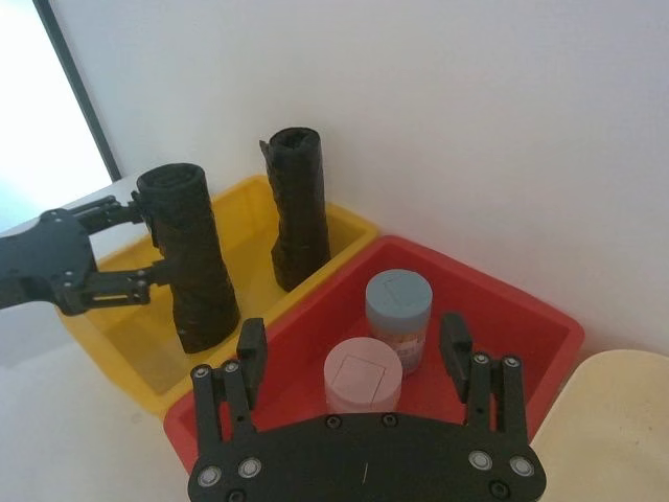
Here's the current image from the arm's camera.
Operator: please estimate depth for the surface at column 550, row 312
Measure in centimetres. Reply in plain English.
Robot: Depth: 30.2 cm.
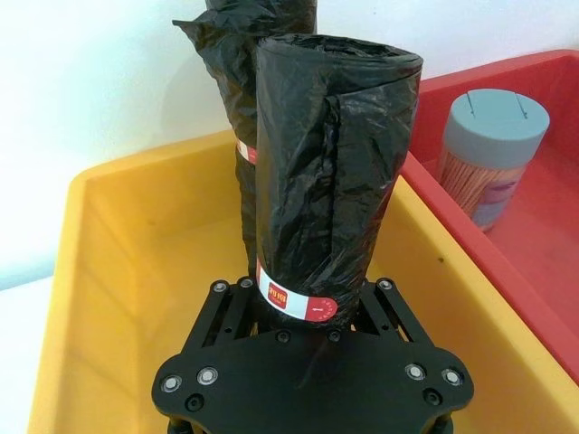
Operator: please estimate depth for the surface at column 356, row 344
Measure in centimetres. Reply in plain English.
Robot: Depth: 10.9 cm.
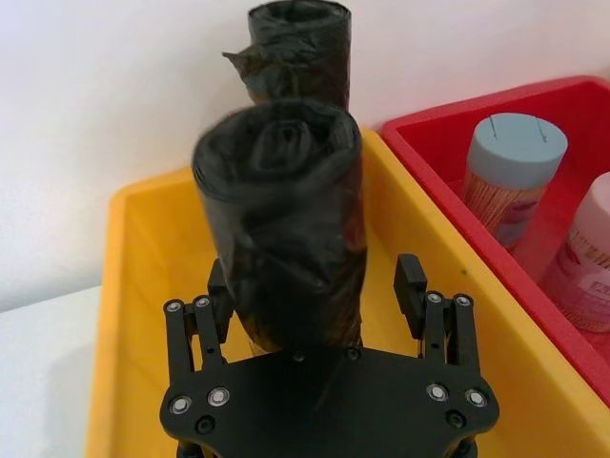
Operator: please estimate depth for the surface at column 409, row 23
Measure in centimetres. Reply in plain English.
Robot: Depth: 22.9 cm.
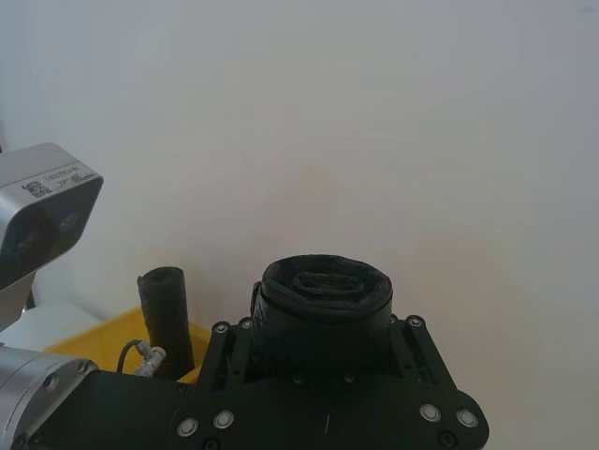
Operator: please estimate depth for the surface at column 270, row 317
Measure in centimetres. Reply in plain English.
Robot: Depth: 12.4 cm.
